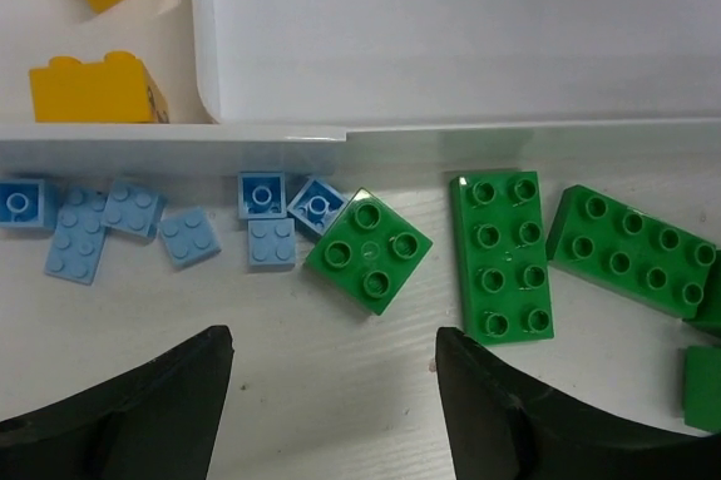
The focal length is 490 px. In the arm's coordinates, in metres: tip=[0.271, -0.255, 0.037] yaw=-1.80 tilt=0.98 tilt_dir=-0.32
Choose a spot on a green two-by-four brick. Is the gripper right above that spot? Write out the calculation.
Green two-by-four brick: pixel (499, 238)
Spot straight below the gripper: (332, 335)
Gap right in the picture ~ 0.060 m
Gap up in the picture ~ 0.033 m
Picture right, in the arm's axes = (cos(yaw), sin(yaw)) = (cos(-1.80), sin(-1.80)) = (-0.227, -0.974)
Picture up, in the arm's axes = (-sin(yaw), cos(yaw)) = (0.974, -0.227)
Move = gap right * picture right + gap up * picture up = 0.060 * (-0.227, -0.974) + 0.033 * (0.974, -0.227) = (0.019, -0.066) m
Target = tip + move = (0.271, -0.255) + (0.019, -0.066) = (0.290, -0.321) m
Length of the move = sqrt(0.019**2 + (-0.066)**2) = 0.069 m
Lined up (within 0.02 m)? 0.069 >= 0.02, so no
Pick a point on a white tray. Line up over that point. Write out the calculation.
White tray: pixel (357, 52)
Spot straight below the gripper: (332, 335)
Gap right in the picture ~ 0.009 m
Gap up in the picture ~ 0.106 m
Picture right, in the arm's axes = (cos(yaw), sin(yaw)) = (cos(-1.80), sin(-1.80)) = (-0.227, -0.974)
Picture up, in the arm's axes = (-sin(yaw), cos(yaw)) = (0.974, -0.227)
Move = gap right * picture right + gap up * picture up = 0.009 * (-0.227, -0.974) + 0.106 * (0.974, -0.227) = (0.101, -0.033) m
Target = tip + move = (0.271, -0.255) + (0.101, -0.033) = (0.372, -0.288) m
Length of the move = sqrt(0.101**2 + (-0.033)**2) = 0.106 m
Lined up before the move (within 0.02 m)? 0.106 >= 0.02, so no
